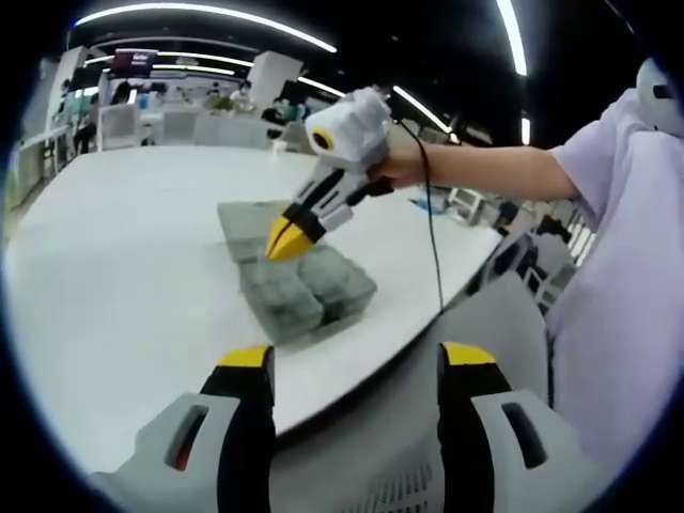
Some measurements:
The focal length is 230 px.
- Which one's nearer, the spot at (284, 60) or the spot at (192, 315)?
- the spot at (192, 315)
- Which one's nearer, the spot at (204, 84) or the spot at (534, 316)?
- the spot at (534, 316)
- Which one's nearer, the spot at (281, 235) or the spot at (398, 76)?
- the spot at (281, 235)
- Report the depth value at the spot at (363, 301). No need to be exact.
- around 32 centimeters
